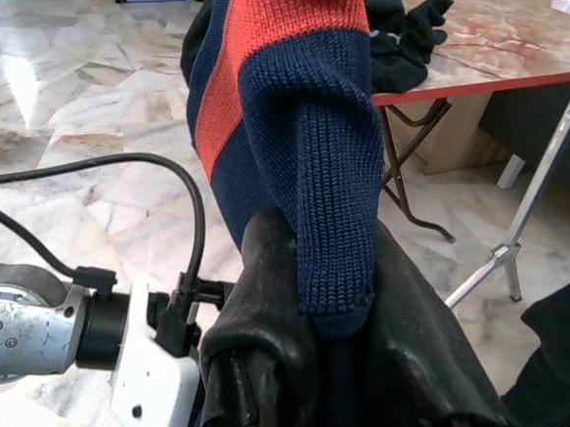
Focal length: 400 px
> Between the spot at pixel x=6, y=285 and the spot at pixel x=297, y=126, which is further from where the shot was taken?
the spot at pixel x=6, y=285
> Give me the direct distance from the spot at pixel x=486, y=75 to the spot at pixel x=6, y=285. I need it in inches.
26.5 inches
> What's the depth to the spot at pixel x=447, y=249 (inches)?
50.5 inches
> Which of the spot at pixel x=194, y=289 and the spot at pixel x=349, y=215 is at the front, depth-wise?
the spot at pixel x=349, y=215
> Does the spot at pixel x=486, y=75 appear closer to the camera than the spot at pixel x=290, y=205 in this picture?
no
